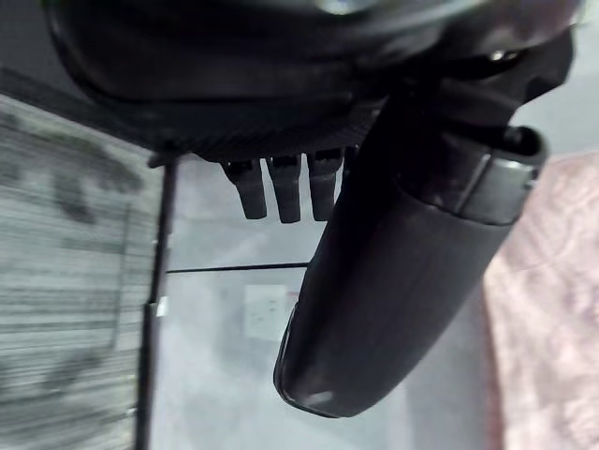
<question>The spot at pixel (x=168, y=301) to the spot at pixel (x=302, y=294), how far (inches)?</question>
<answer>26.5</answer>
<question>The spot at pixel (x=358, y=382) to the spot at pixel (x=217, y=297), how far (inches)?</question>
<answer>20.5</answer>
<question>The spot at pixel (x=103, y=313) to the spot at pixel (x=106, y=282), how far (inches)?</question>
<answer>2.8</answer>
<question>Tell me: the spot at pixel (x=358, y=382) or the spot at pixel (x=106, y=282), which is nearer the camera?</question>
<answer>spot at pixel (x=358, y=382)</answer>
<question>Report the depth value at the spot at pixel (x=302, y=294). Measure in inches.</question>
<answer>2.5</answer>
